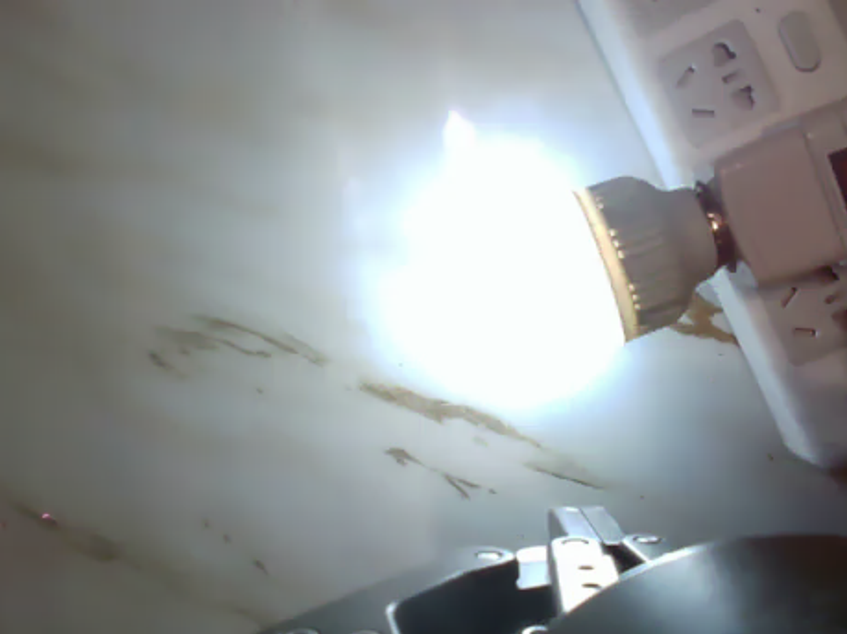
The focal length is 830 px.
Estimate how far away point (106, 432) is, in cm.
35.2
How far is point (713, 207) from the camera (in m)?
0.250
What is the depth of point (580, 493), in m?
0.339
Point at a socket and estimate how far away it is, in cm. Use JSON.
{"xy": [711, 72], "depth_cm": 29.3}
